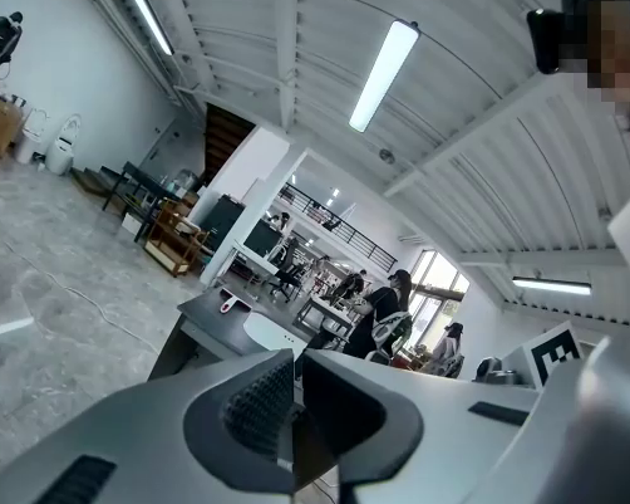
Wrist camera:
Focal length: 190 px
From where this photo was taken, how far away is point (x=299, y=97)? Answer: 2.199 meters.
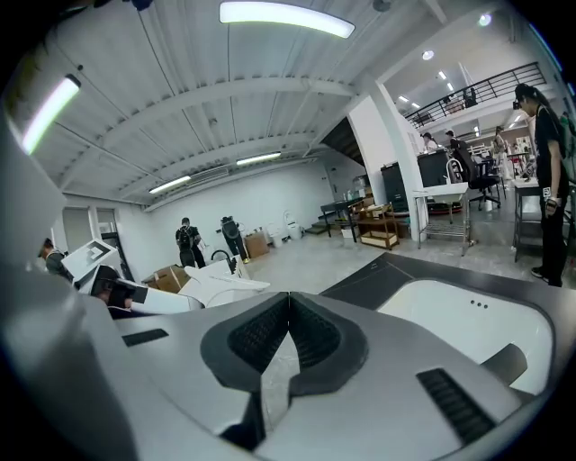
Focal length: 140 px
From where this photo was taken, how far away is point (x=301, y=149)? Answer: 3.877 meters.
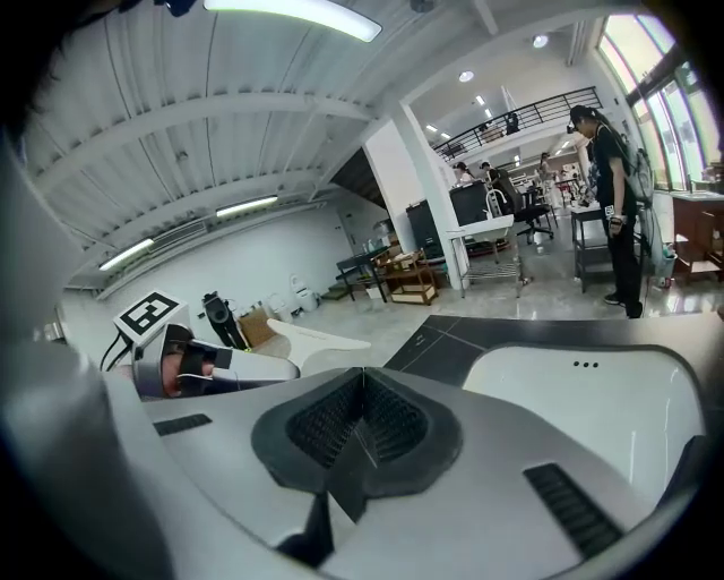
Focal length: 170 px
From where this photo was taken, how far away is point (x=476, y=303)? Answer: 1.730 meters.
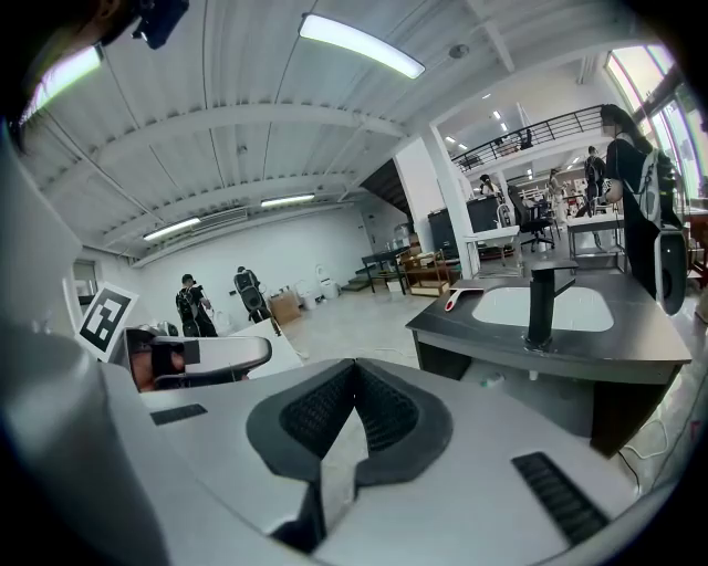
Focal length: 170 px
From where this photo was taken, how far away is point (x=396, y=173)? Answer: 3.447 meters.
